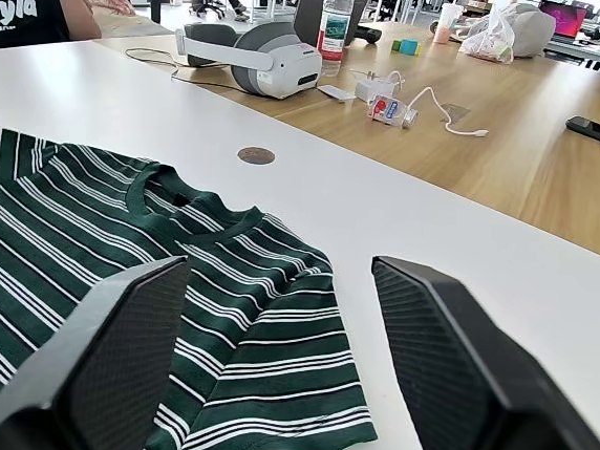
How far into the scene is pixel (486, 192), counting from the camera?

44.2 cm

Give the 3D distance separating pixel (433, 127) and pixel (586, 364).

46.7 cm

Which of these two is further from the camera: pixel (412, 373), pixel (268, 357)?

pixel (268, 357)

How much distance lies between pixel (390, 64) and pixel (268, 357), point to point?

99.3 cm

